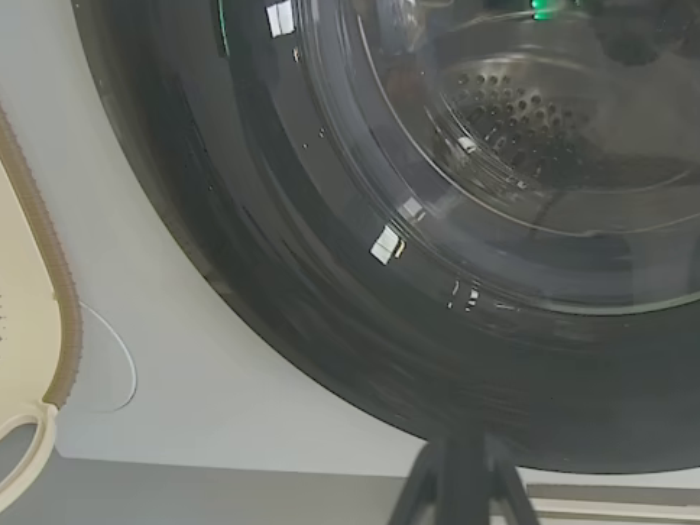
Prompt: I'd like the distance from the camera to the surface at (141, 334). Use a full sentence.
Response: In this image, the depth of the surface at (141, 334) is roughly 0.50 m.

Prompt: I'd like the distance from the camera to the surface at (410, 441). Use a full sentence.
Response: In this image, the depth of the surface at (410, 441) is roughly 0.47 m.

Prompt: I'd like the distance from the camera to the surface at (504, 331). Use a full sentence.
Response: In this image, the depth of the surface at (504, 331) is roughly 0.38 m.

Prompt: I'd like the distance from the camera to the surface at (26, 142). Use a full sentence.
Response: In this image, the depth of the surface at (26, 142) is roughly 0.45 m.

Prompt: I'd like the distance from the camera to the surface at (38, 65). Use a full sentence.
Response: In this image, the depth of the surface at (38, 65) is roughly 0.42 m.

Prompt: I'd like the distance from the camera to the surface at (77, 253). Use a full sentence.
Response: In this image, the depth of the surface at (77, 253) is roughly 0.48 m.

